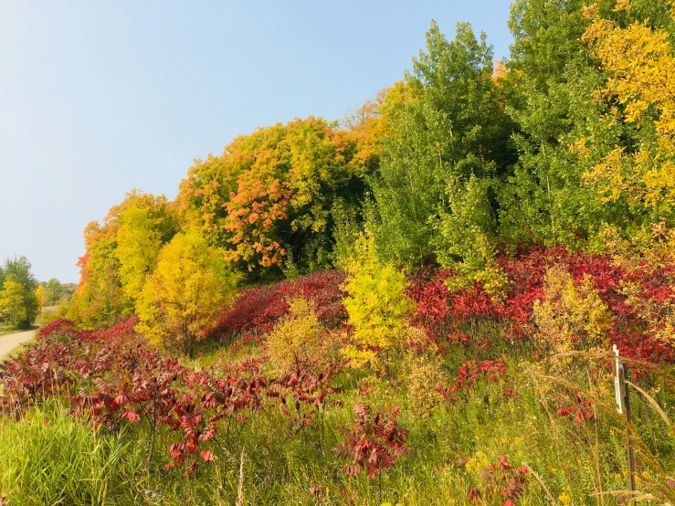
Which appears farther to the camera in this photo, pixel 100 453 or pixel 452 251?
pixel 452 251

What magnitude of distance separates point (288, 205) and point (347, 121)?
602 inches

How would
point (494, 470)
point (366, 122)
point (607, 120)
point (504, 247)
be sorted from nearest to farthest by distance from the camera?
point (494, 470)
point (607, 120)
point (504, 247)
point (366, 122)

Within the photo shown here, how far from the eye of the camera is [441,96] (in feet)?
55.5

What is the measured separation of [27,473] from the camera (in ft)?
10.9

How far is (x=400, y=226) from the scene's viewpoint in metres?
13.5

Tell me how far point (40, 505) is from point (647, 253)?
7.93m

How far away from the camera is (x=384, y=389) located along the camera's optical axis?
6.71 metres

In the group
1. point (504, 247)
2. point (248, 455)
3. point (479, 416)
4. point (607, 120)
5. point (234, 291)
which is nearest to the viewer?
point (248, 455)

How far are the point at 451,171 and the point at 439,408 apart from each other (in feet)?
35.6

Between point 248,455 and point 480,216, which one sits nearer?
point 248,455

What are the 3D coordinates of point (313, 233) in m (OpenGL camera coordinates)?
(-1.63, 1.35, -26.08)

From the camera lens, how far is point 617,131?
10.4 meters

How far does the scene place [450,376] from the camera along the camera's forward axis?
6.96 meters

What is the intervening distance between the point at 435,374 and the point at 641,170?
14.5ft

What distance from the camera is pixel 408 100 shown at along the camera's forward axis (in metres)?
23.2

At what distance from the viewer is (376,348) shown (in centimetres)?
839

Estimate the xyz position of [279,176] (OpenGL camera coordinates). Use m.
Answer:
(-3.82, 5.06, -25.17)

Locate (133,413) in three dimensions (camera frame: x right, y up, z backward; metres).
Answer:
(-1.95, -1.54, -3.63)

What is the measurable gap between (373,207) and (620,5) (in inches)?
465

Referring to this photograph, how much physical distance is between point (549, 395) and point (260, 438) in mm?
3703

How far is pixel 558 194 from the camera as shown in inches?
443

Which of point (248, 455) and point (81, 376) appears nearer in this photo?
point (248, 455)
